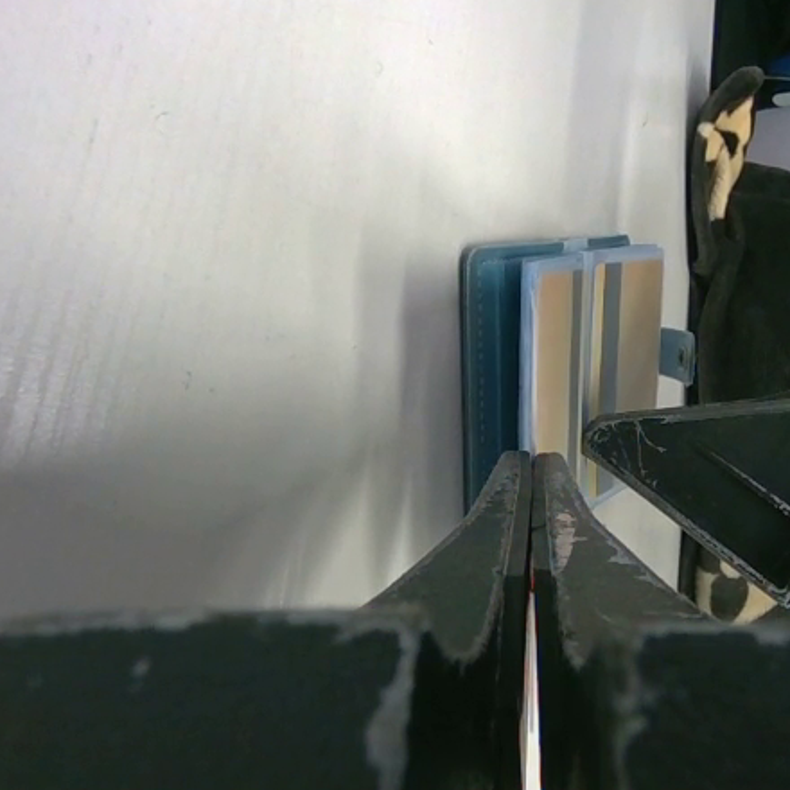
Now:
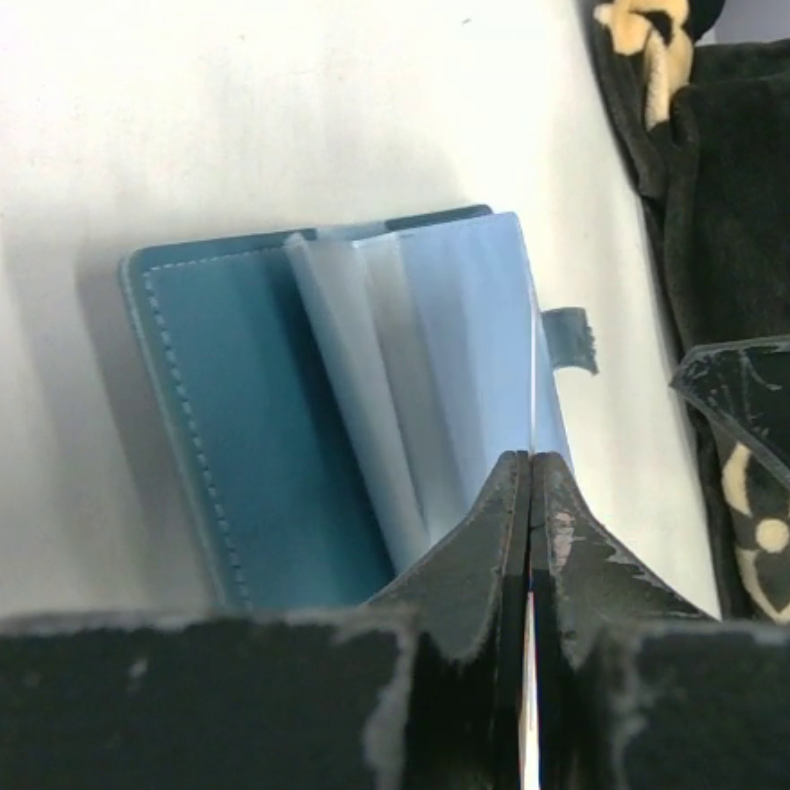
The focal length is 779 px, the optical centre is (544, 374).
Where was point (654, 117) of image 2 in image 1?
[714, 214]
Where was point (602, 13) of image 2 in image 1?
[704, 128]
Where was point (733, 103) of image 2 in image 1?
[771, 216]
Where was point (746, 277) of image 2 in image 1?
[762, 353]
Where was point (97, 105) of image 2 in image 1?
[523, 163]
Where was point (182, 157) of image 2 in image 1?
[541, 201]
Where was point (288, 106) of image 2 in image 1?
[576, 176]
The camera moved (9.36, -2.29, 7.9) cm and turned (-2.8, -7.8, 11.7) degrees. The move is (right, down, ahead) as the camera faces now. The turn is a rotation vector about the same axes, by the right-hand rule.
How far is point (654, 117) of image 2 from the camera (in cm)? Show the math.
In image 1: (714, 214)
Lens distortion: small
With the camera's turn undone = (714, 214) rotated by (2.8, 7.8, -11.7) degrees = (789, 123)
Shift in x = 789 - 654 = 135 px
Pixels from centre = 789 - 544 = 245 px
Depth = (focal length * move right - pixels from centre * move ahead) / shift = (779 * 9.36 - 245 * 7.9) / 135 = (7291.44 - 1935.5) / 135 = 5355.94 / 135 = 39.7 cm
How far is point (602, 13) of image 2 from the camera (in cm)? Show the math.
In image 1: (704, 128)
Lens distortion: small
With the camera's turn undone = (704, 128) rotated by (2.8, 7.8, -11.7) degrees = (761, 36)
Shift in x = 761 - 602 = 159 px
Pixels from centre = 761 - 544 = 217 px
Depth = (focal length * move right - pixels from centre * move ahead) / shift = (779 * 9.36 - 217 * 7.9) / 159 = (7291.44 - 1714.3) / 159 = 5577.14 / 159 = 35.1 cm
